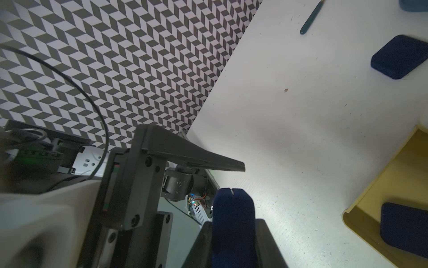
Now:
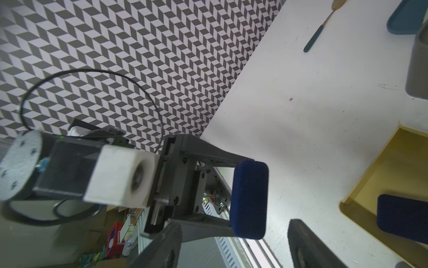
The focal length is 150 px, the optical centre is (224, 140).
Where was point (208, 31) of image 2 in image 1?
[190, 9]
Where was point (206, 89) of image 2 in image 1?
[191, 78]
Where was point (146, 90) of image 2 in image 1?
[121, 81]
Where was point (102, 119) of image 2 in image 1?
[70, 117]
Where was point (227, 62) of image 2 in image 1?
[214, 47]
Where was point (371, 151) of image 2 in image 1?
[378, 152]
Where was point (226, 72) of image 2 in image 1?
[213, 58]
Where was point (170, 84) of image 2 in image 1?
[149, 74]
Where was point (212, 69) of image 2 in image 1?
[197, 55]
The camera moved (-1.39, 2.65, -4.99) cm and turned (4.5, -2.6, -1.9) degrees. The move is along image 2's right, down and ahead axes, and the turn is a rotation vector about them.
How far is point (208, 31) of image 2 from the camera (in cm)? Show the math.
Match in image 1: (190, 9)
Lens distortion: small, but non-square pixels can throw off triangulation
Depth by eye ≈ 57.0 cm
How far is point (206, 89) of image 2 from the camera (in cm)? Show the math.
Match in image 1: (191, 78)
Lens distortion: small, but non-square pixels can throw off triangulation
Depth by eye ≈ 66.2 cm
